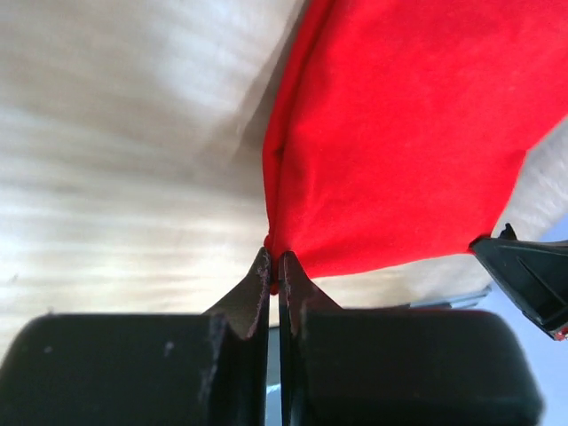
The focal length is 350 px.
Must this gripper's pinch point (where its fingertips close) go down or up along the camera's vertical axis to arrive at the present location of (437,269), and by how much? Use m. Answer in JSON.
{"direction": "down", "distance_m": 0.046}

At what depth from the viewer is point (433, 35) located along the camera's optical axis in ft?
0.500

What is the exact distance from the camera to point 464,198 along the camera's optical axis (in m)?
0.258

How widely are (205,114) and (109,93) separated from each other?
3.4 centimetres

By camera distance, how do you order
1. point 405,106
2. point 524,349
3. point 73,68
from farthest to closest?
1. point 524,349
2. point 405,106
3. point 73,68

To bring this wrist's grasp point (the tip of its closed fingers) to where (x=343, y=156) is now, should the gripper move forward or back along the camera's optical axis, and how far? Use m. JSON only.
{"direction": "forward", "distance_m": 0.024}

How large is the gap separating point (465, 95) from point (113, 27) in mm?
176

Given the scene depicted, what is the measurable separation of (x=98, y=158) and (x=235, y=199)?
0.064 metres

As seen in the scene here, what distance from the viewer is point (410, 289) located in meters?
0.413

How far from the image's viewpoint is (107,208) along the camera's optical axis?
0.451ft

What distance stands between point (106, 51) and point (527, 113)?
25.8 centimetres

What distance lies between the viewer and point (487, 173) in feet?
0.835

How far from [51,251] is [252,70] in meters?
0.107

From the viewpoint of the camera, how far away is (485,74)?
0.187 m

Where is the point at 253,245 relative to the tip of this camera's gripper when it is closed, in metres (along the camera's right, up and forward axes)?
(-0.015, 0.001, 0.052)

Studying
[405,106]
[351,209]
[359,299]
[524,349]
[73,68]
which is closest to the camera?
[73,68]

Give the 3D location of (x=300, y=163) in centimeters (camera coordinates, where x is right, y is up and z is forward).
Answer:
(0.7, 2.3, 15.5)

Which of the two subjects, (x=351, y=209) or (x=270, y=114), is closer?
(x=270, y=114)

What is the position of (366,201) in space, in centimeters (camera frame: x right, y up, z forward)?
(4.7, 0.8, 20.2)

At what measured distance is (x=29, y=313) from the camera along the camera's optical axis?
153 mm

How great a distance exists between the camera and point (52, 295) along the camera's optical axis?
0.153 m

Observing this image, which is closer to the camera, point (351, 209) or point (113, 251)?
point (113, 251)

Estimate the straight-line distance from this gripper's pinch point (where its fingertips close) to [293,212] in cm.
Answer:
2.3

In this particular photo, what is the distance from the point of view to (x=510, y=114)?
0.227m

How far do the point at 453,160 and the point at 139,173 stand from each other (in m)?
0.190

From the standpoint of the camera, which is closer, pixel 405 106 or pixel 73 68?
pixel 73 68

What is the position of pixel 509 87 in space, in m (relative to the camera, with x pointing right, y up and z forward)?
(0.135, 0.077, 0.207)
